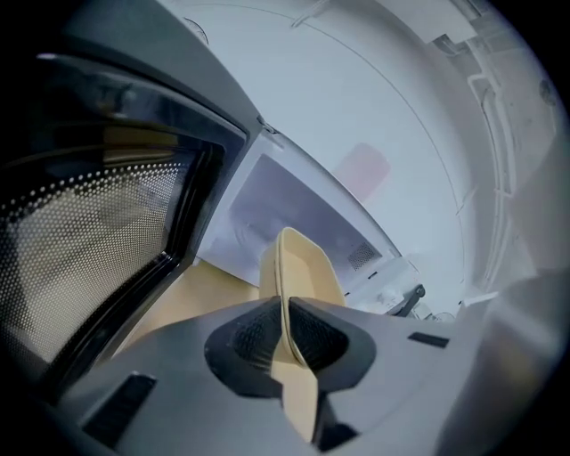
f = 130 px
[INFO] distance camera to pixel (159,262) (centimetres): 13
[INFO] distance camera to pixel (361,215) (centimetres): 20
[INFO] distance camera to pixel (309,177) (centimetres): 17
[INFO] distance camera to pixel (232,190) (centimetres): 19
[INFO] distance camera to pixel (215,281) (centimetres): 24
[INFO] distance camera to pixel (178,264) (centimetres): 16
